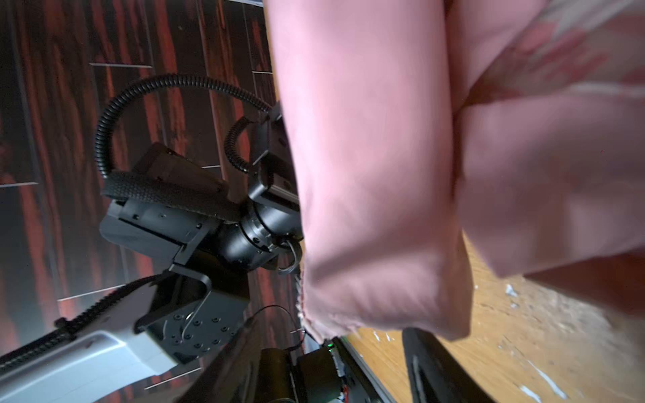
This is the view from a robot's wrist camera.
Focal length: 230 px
How far is the point at (64, 257) from me, looking through this camera?
[1] 22.5 cm [2] 46.7 cm
2

In this image, is the point at (297, 340) over 130 cm away from the camera?
[1] No [2] Yes
1

I want to know how far the point at (290, 303) is from the camera.
[1] 64.0 cm [2] 33.9 cm
1

Estimate the distance that separates the point at (59, 169) and the point at (389, 363).
[1] 126.9 cm [2] 69.7 cm
2

